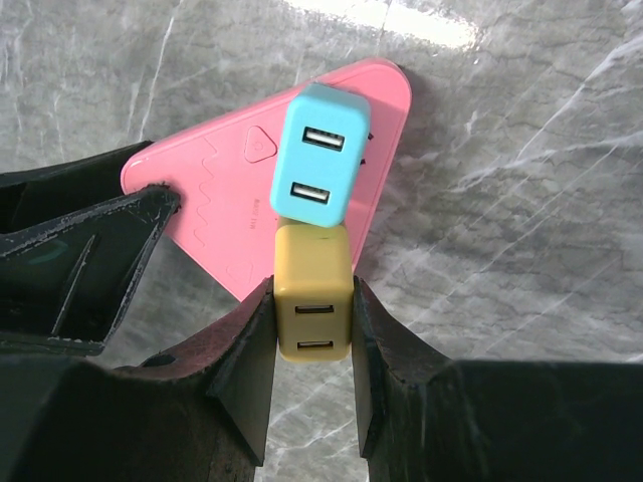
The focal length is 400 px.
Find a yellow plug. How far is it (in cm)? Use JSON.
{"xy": [313, 291], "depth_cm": 12.7}
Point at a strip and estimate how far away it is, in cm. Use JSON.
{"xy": [221, 201], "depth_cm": 17.9}
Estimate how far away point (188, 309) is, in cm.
29.5
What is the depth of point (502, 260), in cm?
18.8
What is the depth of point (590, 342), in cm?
18.3
